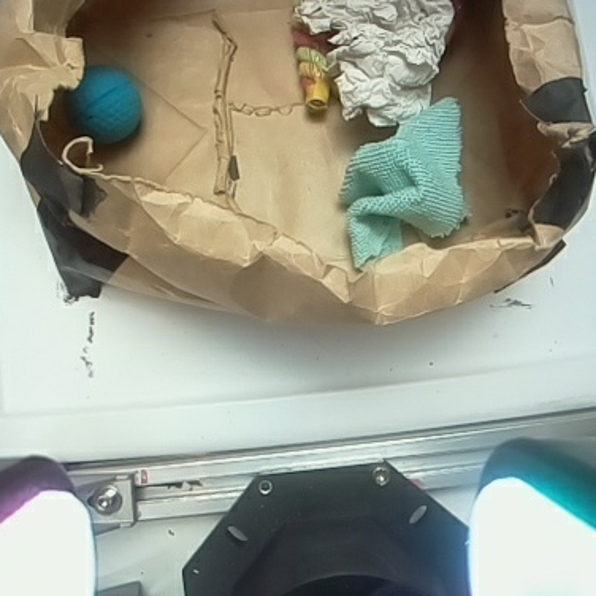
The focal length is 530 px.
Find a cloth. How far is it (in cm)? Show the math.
Position in the image: (408, 186)
Endpoints: (389, 137), (426, 235)
Span in pixels = sqrt((426 - 389)^2 + (235 - 137)^2) = 105 px
Physical span: about 5.4 cm
Depth = focal length * physical span / span in pixels = 530 * 5.4 / 105 = 27.3 cm
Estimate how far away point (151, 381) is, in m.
0.293
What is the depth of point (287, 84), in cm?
30.6
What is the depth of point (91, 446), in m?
0.290
